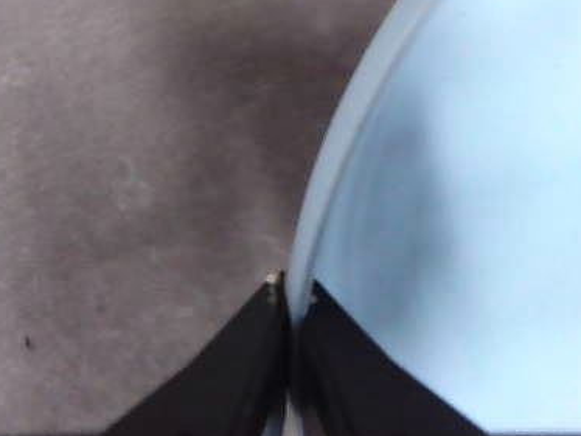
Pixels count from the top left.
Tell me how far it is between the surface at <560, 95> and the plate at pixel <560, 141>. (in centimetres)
Approximately 1.2 centimetres.
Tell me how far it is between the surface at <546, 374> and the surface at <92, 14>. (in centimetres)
Approximately 23.3 centimetres.
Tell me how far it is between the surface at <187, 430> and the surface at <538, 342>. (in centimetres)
Approximately 12.3 centimetres.
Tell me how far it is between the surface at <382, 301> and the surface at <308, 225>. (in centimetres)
Approximately 4.1 centimetres.
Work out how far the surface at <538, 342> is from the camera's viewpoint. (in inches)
Roughly 7.1 inches from the viewpoint.
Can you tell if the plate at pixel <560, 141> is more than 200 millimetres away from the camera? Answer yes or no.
No.
